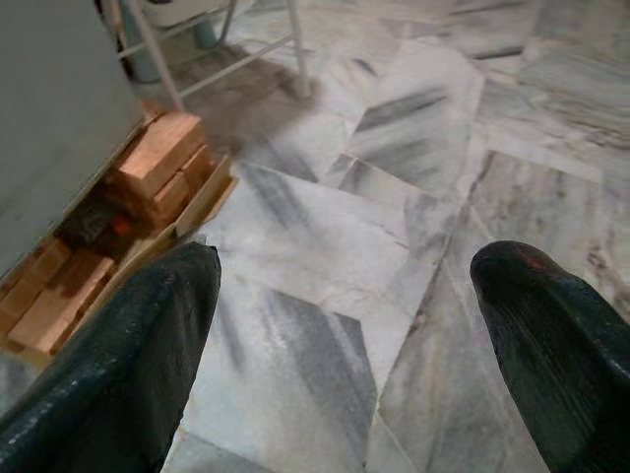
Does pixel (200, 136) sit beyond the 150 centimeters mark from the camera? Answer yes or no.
no
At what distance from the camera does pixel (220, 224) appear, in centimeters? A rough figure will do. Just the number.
97
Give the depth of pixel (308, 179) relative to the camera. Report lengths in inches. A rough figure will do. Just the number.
42
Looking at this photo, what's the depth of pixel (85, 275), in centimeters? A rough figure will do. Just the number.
82
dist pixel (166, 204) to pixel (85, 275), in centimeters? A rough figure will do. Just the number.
22
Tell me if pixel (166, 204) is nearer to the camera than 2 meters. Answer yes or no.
yes
